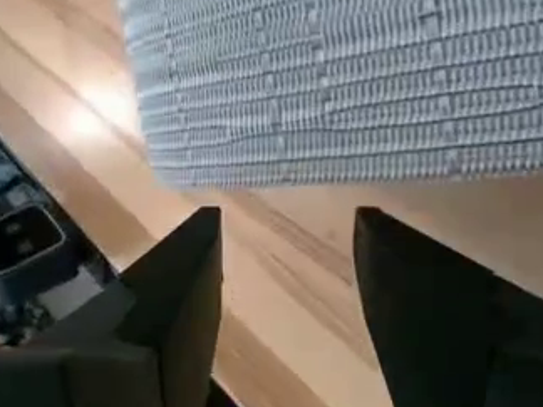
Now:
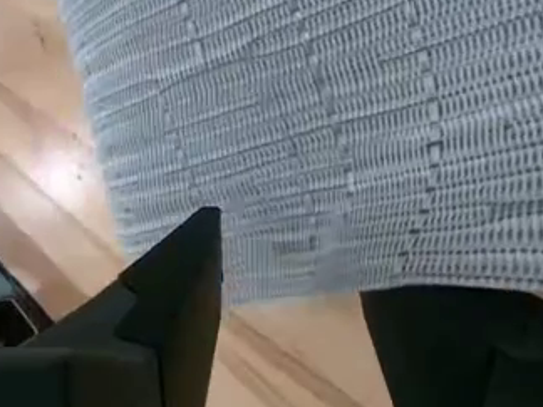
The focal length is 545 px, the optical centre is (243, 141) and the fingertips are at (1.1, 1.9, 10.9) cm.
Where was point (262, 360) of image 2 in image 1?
[290, 248]
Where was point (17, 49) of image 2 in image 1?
out of view
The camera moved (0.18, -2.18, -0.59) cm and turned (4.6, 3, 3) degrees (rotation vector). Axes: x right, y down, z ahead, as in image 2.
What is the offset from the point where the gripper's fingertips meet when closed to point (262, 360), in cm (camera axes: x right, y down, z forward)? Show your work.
Same point in image 1: (290, 248)
Lens distortion: small
With the camera's turn undone = (290, 248) rotated by (-4.6, -3, -3) degrees = (269, 292)
Shift in y = 292 − 360 = -68 px
Pixels from centre = 292 − 141 = 151 px
Depth = (focal length × move down − pixels from centre × move ahead) / shift = (545 × (-2.18) − 151 × (-0.59)) / (-68) = (-1188.1 − (-89.09)) / (-68) = -1099.01 / (-68) = 16.2 cm
Right of the camera = (x − centre x) × depth / focal length = (262 − 243) × 16.2 / 545 = 0.6 cm
Down from the camera = (y − centre y) × depth / focal length = (360 − 141) × 16.2 / 545 = 6.5 cm
Offset = (right, down, depth) − fingertips = (0.6, 6.5, 16.2) − (1.1, 1.9, 10.9) = (-0.5, 4.6, 5.3) cm
Between the fingers? no
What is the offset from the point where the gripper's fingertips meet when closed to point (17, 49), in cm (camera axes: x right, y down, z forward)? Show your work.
Same point in image 1: out of view, so can't triangulate
Depth ≈ 23.1 cm
Right of the camera = (x − centre x) × depth / focal length = (17 − 243) × 23.1 / 545 = -9.6 cm
Down from the camera = (y − centre y) × depth / focal length = (49 − 141) × 23.1 / 545 = -3.9 cm
Offset = (right, down, depth) − fingertips = (-9.6, -3.9, 23.1) − (1.1, 1.9, 10.9) = (-10.7, -5.8, 12.2) cm
Between the fingers? no
